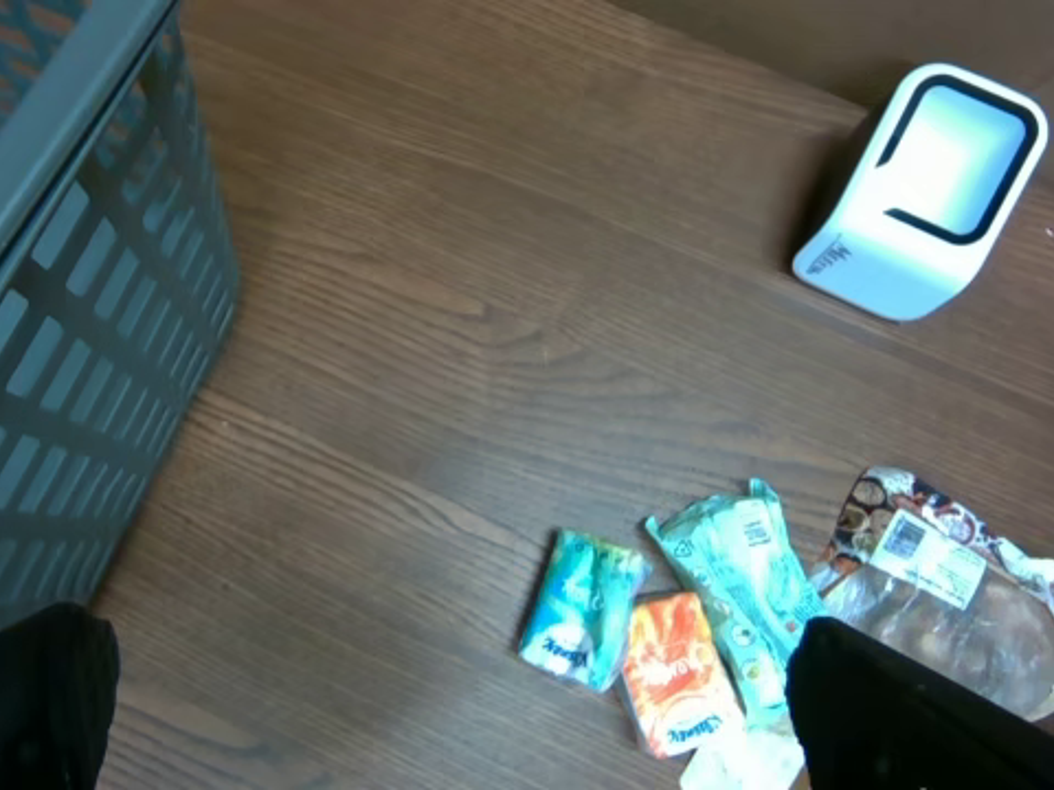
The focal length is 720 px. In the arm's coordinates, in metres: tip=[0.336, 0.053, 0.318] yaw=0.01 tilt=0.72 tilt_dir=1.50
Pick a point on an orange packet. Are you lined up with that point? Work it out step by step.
Orange packet: pixel (686, 709)
Where the gripper would land if it went straight down: (405, 602)
Gap right in the picture ≈ 0.148 m
Gap up in the picture ≈ -0.053 m
Picture right, in the arm's axes = (cos(yaw), sin(yaw)) = (cos(0.01), sin(0.01)) = (1.000, 0.010)
Picture up, in the arm's axes = (-sin(yaw), cos(yaw)) = (-0.010, 1.000)
Move = gap right · picture right + gap up · picture up = 0.148 · (1.000, 0.010) + (-0.053) · (-0.010, 1.000) = (0.149, -0.052) m
New position = tip + move = (0.336, 0.053) + (0.149, -0.052) = (0.485, 0.001) m
Distance to move = √(0.149² + (-0.052)²) = 0.158 m
Lined up (within 0.02 m)? 0.158 ≥ 0.02, so no
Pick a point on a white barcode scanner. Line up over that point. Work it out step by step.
White barcode scanner: pixel (894, 253)
Where the gripper would land if it went straight down: (405, 602)
Gap right in the picture ≈ 0.279 m
Gap up in the picture ≈ 0.197 m
Picture right, in the arm's axes = (cos(yaw), sin(yaw)) = (cos(0.01), sin(0.01)) = (1.000, 0.010)
Picture up, in the arm's axes = (-sin(yaw), cos(yaw)) = (-0.010, 1.000)
Move = gap right · picture right + gap up · picture up = 0.279 · (1.000, 0.010) + 0.197 · (-0.010, 1.000) = (0.277, 0.200) m
New position = tip + move = (0.336, 0.053) + (0.277, 0.200) = (0.613, 0.253) m
Distance to move = √(0.277² + 0.200²) = 0.342 m
Lined up to begin with (within 0.02 m)? 0.342 ≥ 0.02, so no
